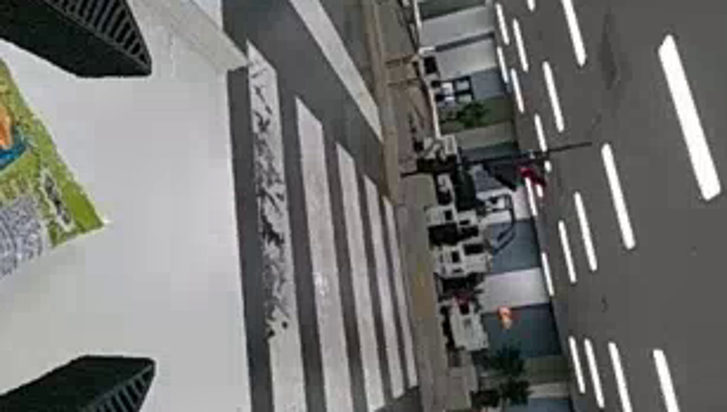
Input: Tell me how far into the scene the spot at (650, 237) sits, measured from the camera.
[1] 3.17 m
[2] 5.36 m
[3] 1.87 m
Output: 2
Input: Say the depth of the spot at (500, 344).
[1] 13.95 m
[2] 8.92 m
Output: 1
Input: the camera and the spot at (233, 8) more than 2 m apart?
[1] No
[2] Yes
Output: 2
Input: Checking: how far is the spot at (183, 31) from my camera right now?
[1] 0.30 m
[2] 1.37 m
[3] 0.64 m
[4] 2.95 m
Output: 3
